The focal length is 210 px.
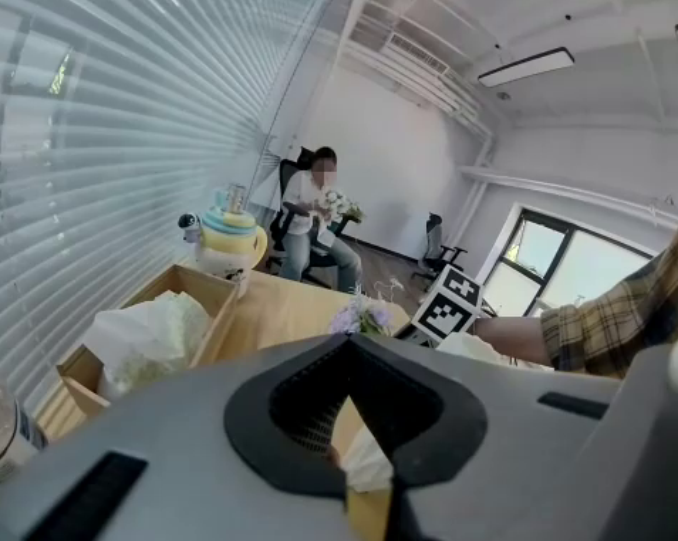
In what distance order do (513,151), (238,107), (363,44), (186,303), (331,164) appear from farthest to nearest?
(513,151)
(363,44)
(331,164)
(238,107)
(186,303)

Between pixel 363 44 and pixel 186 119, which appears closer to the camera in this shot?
pixel 186 119

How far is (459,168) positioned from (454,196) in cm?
55.3

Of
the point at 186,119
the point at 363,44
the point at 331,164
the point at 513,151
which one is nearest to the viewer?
the point at 186,119

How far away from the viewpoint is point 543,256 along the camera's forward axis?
2403 mm

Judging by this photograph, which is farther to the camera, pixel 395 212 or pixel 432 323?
pixel 395 212

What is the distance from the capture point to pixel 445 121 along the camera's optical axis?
2937mm

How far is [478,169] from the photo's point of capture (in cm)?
290.8

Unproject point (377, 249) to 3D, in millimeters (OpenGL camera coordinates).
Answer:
(712, 387, -3912)

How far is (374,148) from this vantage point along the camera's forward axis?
306.4 centimetres

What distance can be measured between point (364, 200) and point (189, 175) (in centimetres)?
332.1

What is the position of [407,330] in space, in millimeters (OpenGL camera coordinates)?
(120, -109, -375)

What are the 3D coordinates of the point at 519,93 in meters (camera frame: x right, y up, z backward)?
(2.691, 2.497, -1.859)

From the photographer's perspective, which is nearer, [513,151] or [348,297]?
[348,297]

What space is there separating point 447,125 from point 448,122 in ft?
0.210

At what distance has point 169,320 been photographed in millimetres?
194

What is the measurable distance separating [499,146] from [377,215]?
2632 millimetres

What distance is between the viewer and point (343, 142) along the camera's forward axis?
2.966 m

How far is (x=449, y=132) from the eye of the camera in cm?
303.7

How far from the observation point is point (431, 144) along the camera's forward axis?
10.199 feet

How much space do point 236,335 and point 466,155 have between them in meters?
4.477

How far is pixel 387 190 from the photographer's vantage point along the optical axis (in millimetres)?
3418

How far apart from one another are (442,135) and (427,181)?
2.920 ft
